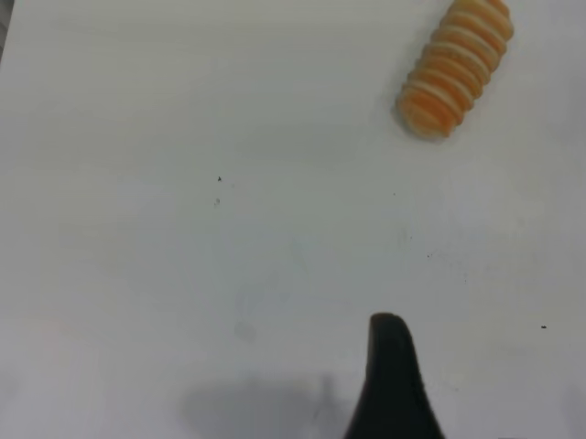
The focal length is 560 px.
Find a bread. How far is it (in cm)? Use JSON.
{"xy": [464, 50], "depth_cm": 48.3}
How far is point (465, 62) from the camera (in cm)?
48.3
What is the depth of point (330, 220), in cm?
48.4
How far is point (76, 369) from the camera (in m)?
0.451
